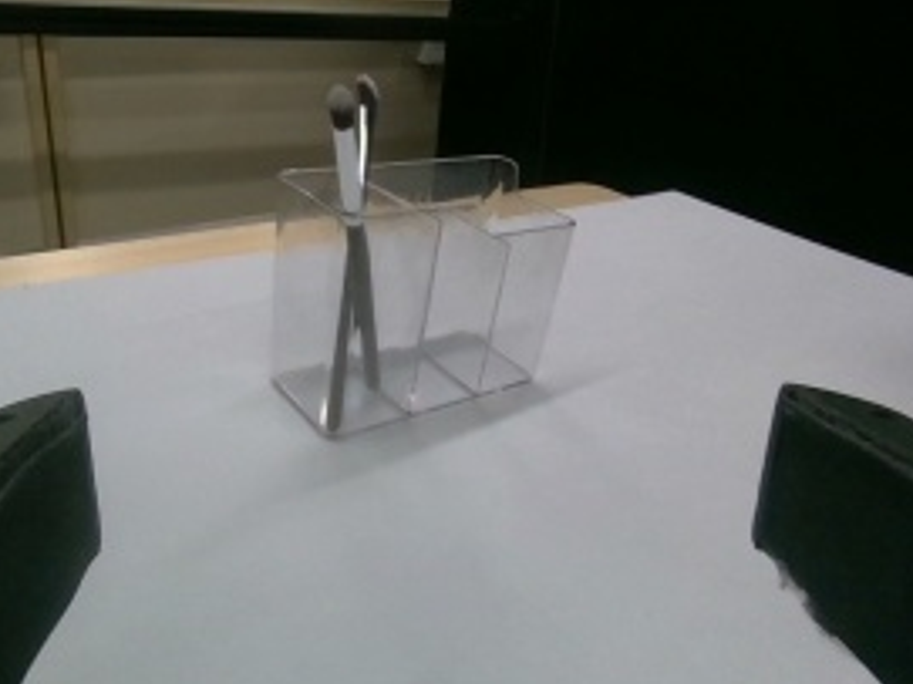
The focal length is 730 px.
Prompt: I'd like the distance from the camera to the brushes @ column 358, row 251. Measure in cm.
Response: Depth: 27.1 cm.

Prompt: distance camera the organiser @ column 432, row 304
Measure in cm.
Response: Estimated at 30.6 cm.

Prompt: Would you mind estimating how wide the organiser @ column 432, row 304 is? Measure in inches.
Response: 5.2 in wide.

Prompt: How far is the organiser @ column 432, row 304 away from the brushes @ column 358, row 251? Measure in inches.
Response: Roughly 1.9 in in a straight line.

